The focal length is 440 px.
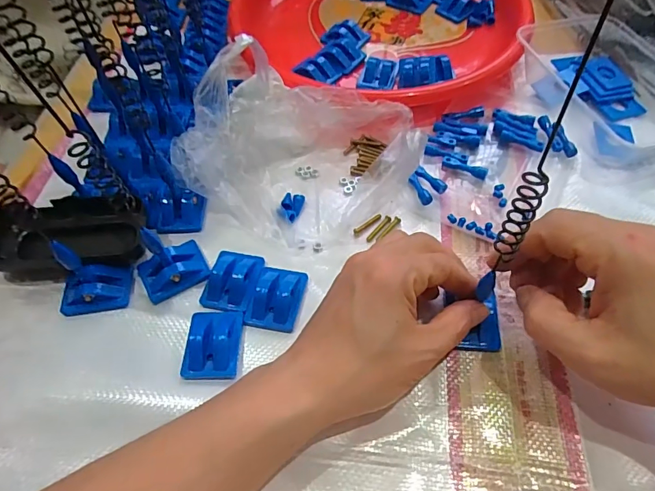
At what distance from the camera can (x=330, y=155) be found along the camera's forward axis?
388 millimetres

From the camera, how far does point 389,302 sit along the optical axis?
8.93 inches

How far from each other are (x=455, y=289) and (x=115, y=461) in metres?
0.20

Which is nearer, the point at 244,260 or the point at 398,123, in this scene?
the point at 244,260

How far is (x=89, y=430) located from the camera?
10.82 inches

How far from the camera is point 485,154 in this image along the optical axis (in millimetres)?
370

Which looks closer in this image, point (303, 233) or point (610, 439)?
point (610, 439)

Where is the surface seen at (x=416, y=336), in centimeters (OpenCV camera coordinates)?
(4.8, 4.9, 23.5)

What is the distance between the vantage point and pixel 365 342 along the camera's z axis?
22.4 cm

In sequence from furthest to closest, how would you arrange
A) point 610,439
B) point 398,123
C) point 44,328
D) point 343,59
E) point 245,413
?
point 343,59, point 398,123, point 44,328, point 610,439, point 245,413

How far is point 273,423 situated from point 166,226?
19.6 centimetres

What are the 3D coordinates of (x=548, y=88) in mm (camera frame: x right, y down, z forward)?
(208, -149, 403)

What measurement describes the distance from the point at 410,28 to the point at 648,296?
39.1cm

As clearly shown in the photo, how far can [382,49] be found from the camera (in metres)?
0.45

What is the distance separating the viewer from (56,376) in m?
0.29

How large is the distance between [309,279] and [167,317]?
0.325ft

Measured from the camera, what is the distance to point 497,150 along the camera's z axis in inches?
14.63

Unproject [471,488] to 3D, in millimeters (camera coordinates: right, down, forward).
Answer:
(80, 134, 239)

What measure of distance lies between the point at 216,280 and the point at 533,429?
22.2 cm

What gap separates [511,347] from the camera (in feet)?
0.93

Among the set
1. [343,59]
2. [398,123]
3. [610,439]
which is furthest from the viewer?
[343,59]

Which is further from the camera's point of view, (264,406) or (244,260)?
(244,260)

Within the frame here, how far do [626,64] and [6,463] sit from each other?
577 mm
